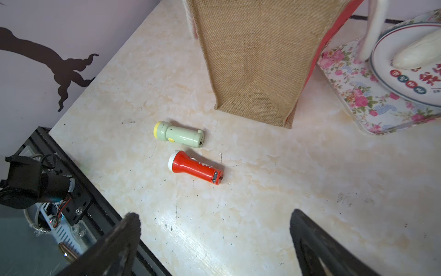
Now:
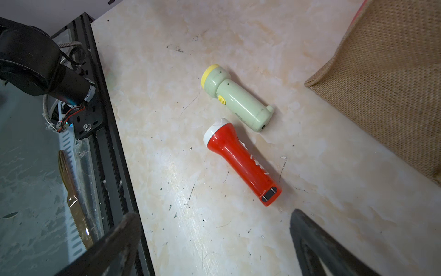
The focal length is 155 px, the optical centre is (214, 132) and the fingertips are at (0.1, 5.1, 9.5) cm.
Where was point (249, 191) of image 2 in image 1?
[209, 184]
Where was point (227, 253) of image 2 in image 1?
[211, 227]
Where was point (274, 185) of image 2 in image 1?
[216, 170]
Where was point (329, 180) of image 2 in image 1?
[245, 152]
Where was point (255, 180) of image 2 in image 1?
[206, 174]
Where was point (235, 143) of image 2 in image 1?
[187, 159]
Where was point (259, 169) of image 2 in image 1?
[205, 166]
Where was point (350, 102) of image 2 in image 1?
[236, 109]
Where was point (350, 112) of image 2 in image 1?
[239, 113]
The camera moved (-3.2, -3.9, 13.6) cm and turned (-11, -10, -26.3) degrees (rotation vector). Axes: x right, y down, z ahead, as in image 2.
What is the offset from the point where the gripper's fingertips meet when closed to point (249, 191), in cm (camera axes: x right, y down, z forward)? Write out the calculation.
Same point in image 1: (209, 184)
Lens distortion: small
Corrected for the turn = (209, 184) rotated by (11, 10, 26.3) degrees = (220, 152)
Shift in y = 152 - 191 = -39 px
Pixels from centre = 152 - 132 = 20 px
Depth = (focal length * move down - pixels from centre * move ahead) / shift = (155 * (-3.9) - 20 * 13.6) / (-39) = (-604.5 - 272) / (-39) = -876.5 / (-39) = 22.5 cm
Right of the camera ~ 5.0 cm
Down from the camera ~ 7.9 cm
From the fingertips = (right, down, depth) - fingertips = (5.0, 7.9, 22.5) - (0.1, 5.1, 9.5) = (4.9, 2.8, 13.0) cm
Between the fingers? no
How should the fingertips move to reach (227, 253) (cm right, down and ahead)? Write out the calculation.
Same point in image 1: (211, 227)
Lens distortion: small
Corrected for the turn = (211, 227) rotated by (11, 10, 26.3) degrees = (205, 186)
Shift in y = 186 - 253 = -67 px
Pixels from centre = 186 - 132 = 54 px
Depth = (focal length * move down - pixels from centre * move ahead) / shift = (155 * (-3.9) - 54 * 13.6) / (-67) = (-604.5 - 734.4) / (-67) = -1338.9 / (-67) = 20.0 cm
Right of the camera ~ 1.7 cm
Down from the camera ~ 14.5 cm
From the fingertips = (right, down, depth) - fingertips = (1.7, 14.5, 20.0) - (0.1, 5.1, 9.5) = (1.6, 9.4, 10.5) cm
Between the fingers? no
